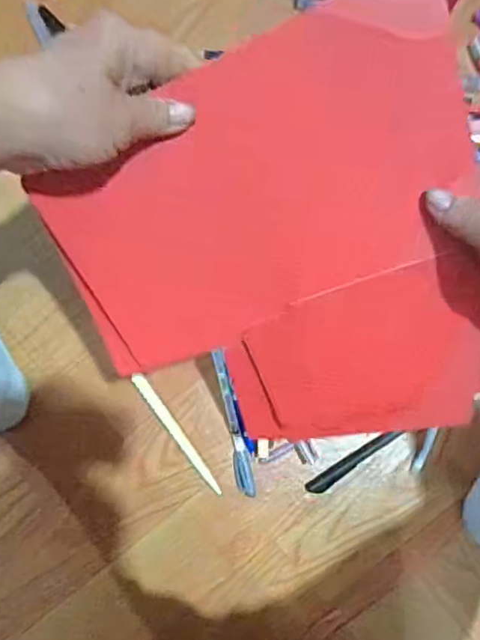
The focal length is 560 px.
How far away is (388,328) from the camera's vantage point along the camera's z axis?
0.404 meters

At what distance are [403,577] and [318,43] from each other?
436 millimetres

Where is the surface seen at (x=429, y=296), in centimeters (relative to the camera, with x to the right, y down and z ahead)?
(12.7, -1.2, 38.8)

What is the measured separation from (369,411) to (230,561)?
19.8cm

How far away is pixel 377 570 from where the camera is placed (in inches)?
19.66

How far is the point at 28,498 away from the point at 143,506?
0.108 meters

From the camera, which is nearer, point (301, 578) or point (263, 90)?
point (263, 90)

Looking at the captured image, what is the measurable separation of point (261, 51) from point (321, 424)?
0.251m

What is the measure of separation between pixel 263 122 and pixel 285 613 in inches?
16.00

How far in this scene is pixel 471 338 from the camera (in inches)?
15.44

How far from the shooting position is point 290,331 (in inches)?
16.21

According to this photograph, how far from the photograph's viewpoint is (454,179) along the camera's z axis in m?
0.364

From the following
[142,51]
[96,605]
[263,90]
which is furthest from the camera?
[96,605]

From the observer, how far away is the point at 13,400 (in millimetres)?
451

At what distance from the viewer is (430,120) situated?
360mm

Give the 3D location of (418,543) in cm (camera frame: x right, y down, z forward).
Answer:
(17.2, 21.4, 50.7)

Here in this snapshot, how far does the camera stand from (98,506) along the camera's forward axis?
0.497 metres

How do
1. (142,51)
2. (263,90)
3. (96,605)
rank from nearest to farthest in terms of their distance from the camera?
(142,51), (263,90), (96,605)

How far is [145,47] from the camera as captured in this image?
1.074 feet

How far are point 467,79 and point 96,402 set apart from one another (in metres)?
0.445

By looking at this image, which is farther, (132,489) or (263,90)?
(132,489)

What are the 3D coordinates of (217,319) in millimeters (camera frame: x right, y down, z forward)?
(-16, 3, 415)

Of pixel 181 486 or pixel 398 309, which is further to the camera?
pixel 181 486
